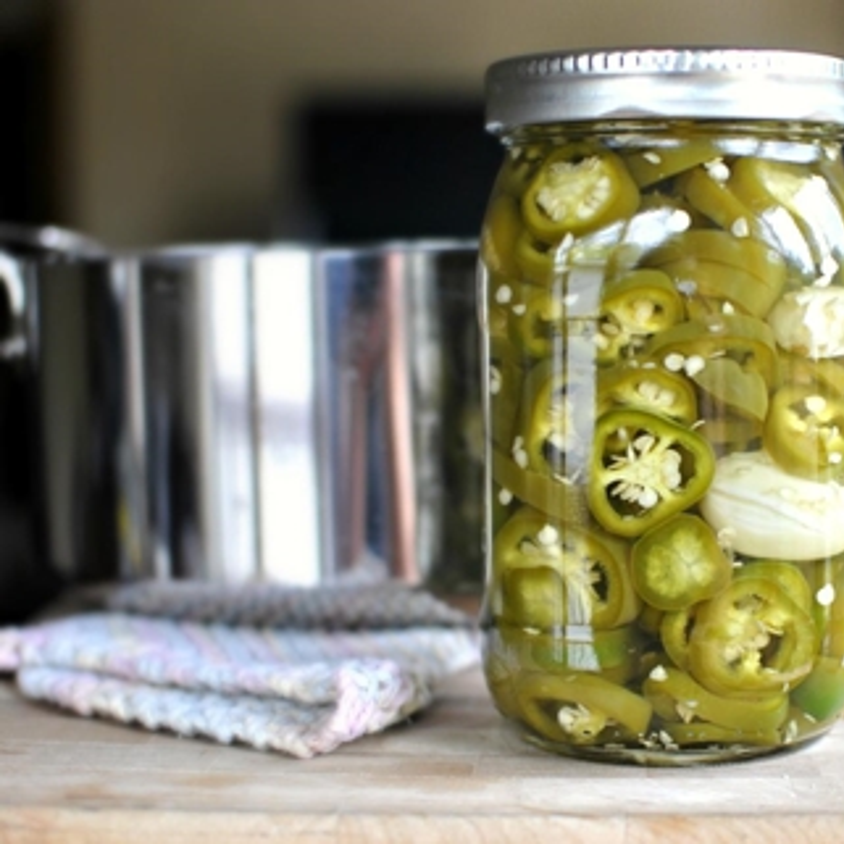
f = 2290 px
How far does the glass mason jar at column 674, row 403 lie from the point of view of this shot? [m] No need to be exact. 0.55
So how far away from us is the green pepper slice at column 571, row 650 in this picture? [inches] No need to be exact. 22
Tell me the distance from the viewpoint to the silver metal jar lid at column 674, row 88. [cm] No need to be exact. 55
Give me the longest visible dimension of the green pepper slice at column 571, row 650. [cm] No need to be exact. 4
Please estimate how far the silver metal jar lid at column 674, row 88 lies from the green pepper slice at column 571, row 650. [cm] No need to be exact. 14
